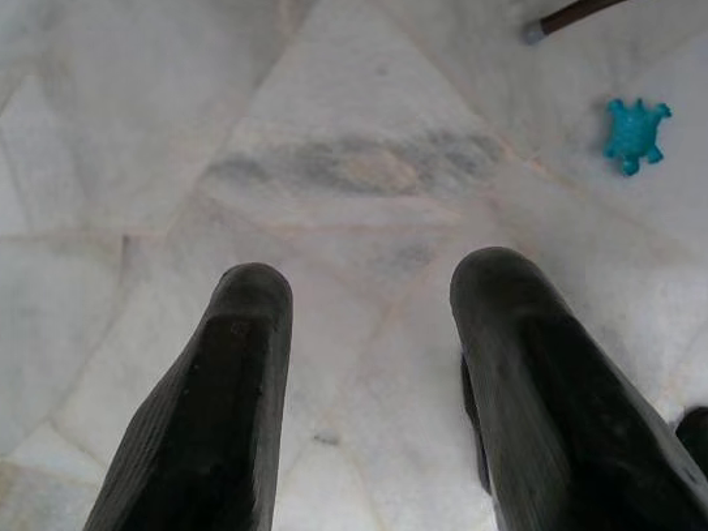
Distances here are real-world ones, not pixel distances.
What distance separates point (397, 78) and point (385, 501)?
52.1 centimetres

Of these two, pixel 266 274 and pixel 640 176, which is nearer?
pixel 266 274

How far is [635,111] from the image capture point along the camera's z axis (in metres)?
0.622

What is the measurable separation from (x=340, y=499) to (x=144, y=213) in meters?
0.447

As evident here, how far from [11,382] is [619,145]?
0.841 metres

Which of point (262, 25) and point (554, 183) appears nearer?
point (554, 183)

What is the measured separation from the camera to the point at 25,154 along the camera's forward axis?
0.767 m

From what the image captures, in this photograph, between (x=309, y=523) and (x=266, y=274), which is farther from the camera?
(x=309, y=523)

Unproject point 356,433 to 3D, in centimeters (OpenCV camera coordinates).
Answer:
(0.3, 20.4, 64.6)

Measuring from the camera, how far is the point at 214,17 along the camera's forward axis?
0.747 metres

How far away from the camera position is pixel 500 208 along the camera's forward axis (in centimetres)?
64.6

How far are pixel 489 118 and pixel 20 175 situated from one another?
66.6 cm

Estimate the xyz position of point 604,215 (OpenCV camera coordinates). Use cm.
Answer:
(29.5, -5.8, 63.3)

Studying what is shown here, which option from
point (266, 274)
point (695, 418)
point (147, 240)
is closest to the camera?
point (266, 274)

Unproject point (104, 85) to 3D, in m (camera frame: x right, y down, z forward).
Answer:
(-0.367, -0.265, 0.768)

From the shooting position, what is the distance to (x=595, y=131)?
2.095 ft

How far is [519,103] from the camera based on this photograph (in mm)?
653

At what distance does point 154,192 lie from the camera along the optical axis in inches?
27.89

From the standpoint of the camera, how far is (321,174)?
67.7cm

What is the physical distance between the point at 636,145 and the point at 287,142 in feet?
1.378

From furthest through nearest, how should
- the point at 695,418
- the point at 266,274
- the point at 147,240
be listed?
the point at 147,240 > the point at 695,418 > the point at 266,274

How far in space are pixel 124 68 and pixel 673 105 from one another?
2.408 ft

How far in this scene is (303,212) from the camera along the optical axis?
67.6 centimetres
